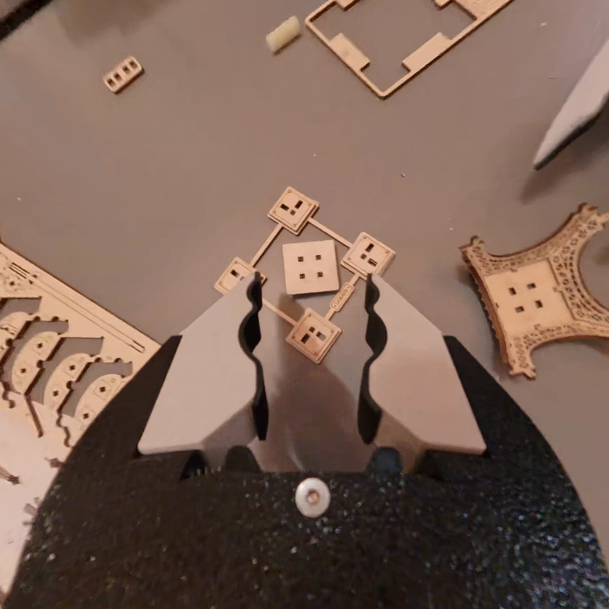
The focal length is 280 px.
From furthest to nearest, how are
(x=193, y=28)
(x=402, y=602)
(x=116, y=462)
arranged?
(x=193, y=28)
(x=116, y=462)
(x=402, y=602)

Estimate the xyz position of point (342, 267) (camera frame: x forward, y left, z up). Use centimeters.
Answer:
(17.8, -2.5, 2.4)

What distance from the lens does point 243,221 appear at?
19.2cm

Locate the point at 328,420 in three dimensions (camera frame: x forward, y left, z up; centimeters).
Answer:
(16.5, -1.4, -6.8)

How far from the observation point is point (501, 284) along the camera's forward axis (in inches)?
6.20

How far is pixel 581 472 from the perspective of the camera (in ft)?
0.469

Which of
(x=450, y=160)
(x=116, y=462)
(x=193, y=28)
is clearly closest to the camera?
(x=116, y=462)

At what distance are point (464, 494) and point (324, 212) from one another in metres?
0.165

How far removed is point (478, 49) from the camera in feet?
0.613

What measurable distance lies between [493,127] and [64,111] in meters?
0.315

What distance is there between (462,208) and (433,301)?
63mm

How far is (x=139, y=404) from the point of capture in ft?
0.237

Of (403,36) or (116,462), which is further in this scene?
(403,36)

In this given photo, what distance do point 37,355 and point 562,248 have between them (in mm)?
325

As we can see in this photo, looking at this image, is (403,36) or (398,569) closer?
(398,569)

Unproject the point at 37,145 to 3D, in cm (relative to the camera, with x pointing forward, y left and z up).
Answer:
(22.5, 20.4, 12.3)

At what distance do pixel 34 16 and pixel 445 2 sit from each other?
336 mm

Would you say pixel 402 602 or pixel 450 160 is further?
pixel 450 160

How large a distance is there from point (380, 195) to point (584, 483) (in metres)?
0.195

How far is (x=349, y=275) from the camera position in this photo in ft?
0.580

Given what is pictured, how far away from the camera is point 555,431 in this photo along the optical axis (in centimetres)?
14.7

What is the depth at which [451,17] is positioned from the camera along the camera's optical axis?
0.634 feet

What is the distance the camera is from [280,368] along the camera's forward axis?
17.4 cm
